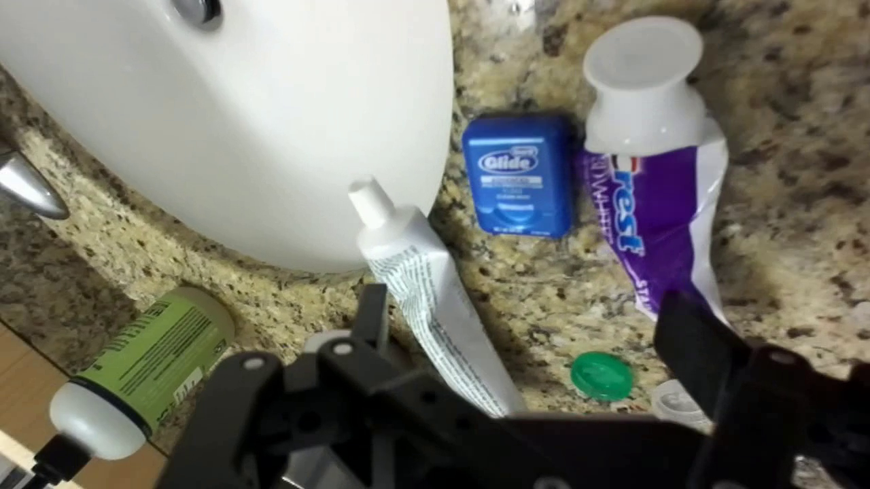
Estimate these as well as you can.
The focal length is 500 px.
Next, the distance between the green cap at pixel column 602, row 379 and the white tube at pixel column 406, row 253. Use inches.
approx 5.2 inches
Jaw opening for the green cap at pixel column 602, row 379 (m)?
0.032 meters wide.
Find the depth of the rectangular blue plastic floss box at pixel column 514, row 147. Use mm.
Maybe 189 millimeters.
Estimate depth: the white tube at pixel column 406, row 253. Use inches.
Roughly 9.4 inches from the viewpoint.
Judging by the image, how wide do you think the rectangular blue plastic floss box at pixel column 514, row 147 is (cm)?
Something like 4.0 centimeters.
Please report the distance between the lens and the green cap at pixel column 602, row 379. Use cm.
The camera is 27.4 centimeters from the green cap at pixel column 602, row 379.
